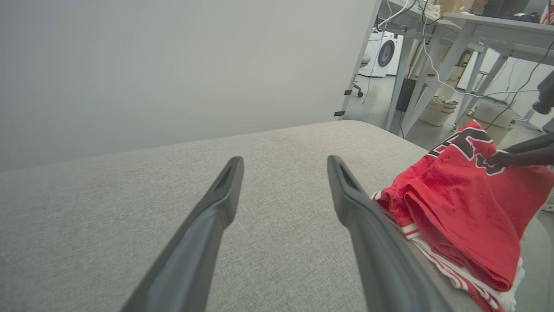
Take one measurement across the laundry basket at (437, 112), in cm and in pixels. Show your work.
True size ~ 25.3 cm
Edge pixels: (430, 124), (447, 98)
Size in pixels = sqrt((447 - 430)**2 + (124 - 98)**2) = 31 px
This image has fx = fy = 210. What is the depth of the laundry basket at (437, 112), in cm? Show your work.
Depth = focal length * true size / size in pixels = 210 * 25.3 / 31 = 171.4 cm
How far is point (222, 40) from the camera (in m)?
0.526
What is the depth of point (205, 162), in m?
0.326
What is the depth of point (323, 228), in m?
0.247
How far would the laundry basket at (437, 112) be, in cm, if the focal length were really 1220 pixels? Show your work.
Depth = focal length * true size / size in pixels = 1220 * 25.3 / 31 = 995.7 cm
